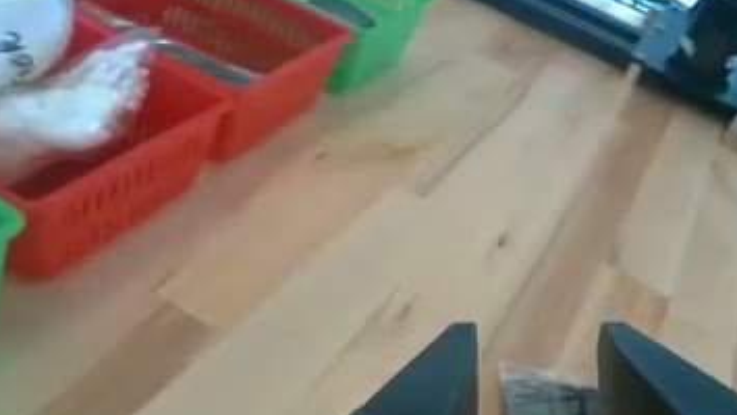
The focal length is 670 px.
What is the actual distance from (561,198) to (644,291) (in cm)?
8.6

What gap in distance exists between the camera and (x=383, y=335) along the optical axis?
1.037 ft

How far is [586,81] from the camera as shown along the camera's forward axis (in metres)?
0.58

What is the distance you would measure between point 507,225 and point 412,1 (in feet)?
0.68

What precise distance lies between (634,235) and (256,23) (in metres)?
0.28

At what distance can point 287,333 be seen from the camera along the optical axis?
30.7 centimetres

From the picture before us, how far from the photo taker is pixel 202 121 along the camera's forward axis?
1.065 ft

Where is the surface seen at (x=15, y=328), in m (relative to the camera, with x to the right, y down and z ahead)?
(-0.135, 0.048, 0.287)

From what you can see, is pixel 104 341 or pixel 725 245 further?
pixel 725 245

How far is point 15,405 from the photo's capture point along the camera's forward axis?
10.30 inches

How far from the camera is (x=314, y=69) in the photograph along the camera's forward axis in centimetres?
40.7

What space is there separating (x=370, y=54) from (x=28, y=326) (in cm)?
27.0

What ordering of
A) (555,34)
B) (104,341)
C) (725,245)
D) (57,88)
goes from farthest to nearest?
(555,34), (725,245), (57,88), (104,341)

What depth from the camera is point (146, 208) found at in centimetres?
33.7

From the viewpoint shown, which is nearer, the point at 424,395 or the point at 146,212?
the point at 424,395

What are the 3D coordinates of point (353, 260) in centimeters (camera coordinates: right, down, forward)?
(-0.6, 2.7, 35.1)

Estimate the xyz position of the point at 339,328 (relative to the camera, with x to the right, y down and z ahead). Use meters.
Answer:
(-0.012, 0.056, 0.314)

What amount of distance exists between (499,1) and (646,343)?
2.039 feet

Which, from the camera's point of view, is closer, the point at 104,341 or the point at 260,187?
the point at 104,341

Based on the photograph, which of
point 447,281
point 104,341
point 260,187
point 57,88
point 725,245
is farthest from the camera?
point 725,245

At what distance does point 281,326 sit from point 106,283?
0.249 ft

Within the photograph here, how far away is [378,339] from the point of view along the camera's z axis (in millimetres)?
313

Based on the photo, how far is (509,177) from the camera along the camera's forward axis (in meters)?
0.44
